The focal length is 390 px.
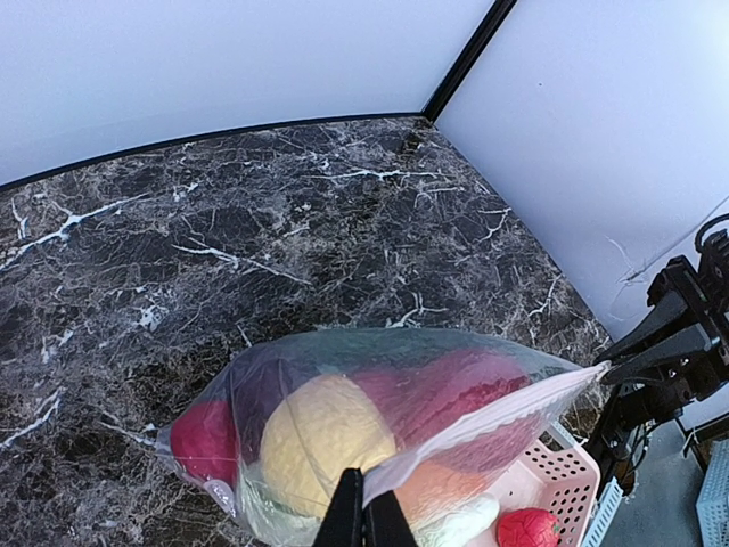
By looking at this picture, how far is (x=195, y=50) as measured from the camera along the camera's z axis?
42.3 centimetres

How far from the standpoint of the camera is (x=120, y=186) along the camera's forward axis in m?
0.424

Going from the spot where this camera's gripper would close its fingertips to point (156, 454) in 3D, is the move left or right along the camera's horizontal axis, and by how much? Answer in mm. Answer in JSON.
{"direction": "left", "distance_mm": 178}

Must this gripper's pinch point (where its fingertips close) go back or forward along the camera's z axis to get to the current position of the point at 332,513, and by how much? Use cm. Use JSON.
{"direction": "back", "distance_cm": 2.2}

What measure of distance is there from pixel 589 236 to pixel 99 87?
89.6 centimetres

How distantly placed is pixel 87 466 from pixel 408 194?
0.590 m

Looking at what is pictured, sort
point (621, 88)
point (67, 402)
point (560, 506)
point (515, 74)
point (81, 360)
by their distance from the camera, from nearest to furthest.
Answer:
point (67, 402) < point (81, 360) < point (560, 506) < point (621, 88) < point (515, 74)

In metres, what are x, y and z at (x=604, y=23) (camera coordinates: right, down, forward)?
(0.489, -0.492, 0.544)

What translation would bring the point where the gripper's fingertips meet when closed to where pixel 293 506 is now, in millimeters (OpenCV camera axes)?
(-33, 60, 75)

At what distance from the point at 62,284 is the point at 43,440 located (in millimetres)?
163

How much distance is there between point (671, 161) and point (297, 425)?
0.780m

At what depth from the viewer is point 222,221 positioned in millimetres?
461

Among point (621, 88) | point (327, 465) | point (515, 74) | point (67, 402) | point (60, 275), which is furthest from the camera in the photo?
point (515, 74)

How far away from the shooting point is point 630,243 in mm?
657

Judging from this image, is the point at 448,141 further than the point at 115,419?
Yes

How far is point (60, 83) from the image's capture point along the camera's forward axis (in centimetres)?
33.0

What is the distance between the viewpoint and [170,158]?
1.577 ft

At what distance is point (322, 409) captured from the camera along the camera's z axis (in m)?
0.185

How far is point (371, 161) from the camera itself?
657 millimetres

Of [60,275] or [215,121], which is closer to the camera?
[60,275]

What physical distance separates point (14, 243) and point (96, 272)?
117 millimetres

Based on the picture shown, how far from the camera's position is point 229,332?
1.274 ft

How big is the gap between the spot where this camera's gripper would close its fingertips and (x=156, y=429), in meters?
0.291

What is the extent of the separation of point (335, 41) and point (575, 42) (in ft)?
1.605

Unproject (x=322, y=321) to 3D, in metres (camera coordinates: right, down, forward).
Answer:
(-0.036, 0.053, 0.441)

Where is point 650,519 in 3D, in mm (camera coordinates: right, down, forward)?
(525, 432, 455)

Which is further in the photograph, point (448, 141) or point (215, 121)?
point (448, 141)
